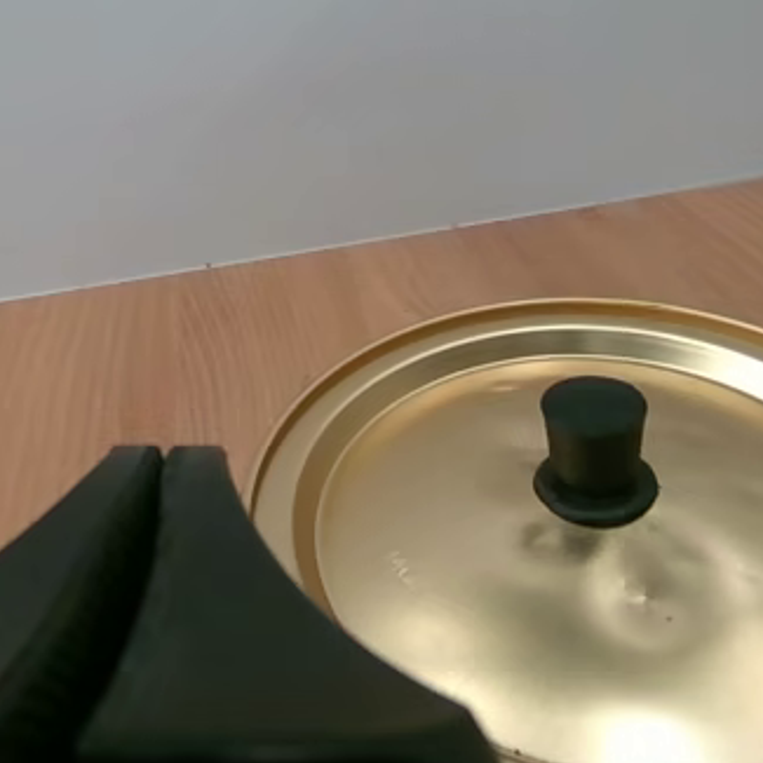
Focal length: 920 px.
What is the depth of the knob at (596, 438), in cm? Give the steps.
Real size ≈ 3.4 cm
Opposite edges: (596, 376), (596, 527)
Size in the image = 527 − 376 = 151 px
Distance from the camera = focal length × real size ÷ size in the image = 920 × 3.4 ÷ 151 = 20.7 cm
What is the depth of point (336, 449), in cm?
25.3
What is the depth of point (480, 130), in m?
0.48
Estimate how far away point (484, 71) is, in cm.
46.9
